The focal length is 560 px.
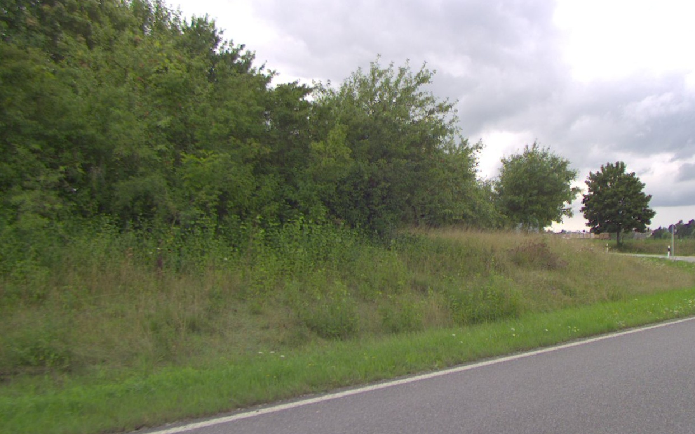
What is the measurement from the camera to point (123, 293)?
9604mm

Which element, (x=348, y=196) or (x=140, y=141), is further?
(x=348, y=196)

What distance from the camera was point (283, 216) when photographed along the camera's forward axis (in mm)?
15283

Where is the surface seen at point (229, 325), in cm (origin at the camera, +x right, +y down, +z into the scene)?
(-198, 176, 947)

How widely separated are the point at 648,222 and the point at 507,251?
57.1 m

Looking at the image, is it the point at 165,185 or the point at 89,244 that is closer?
the point at 89,244

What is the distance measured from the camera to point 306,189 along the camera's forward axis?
572 inches

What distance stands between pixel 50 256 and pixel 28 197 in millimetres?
1018

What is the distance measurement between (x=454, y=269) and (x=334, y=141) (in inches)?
195

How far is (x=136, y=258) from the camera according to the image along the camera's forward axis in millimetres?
10749

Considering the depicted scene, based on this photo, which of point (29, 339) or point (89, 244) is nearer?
point (29, 339)

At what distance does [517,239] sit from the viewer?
21.3m

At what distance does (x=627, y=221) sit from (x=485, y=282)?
5821cm

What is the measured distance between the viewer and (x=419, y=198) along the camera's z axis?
17.1m

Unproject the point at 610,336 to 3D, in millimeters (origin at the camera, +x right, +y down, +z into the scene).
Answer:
(4405, 1917, 8937)

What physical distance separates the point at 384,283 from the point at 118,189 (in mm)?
6088

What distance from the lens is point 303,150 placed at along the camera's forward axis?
1629 cm

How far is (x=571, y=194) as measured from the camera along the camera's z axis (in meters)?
34.2

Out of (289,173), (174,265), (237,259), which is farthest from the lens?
(289,173)

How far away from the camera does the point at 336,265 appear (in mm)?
13273

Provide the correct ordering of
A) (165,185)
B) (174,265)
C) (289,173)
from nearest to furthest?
(174,265), (165,185), (289,173)

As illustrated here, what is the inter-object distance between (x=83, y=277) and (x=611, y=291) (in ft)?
47.0

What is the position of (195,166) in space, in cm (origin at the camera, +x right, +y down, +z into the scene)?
(-341, -108, 1284)
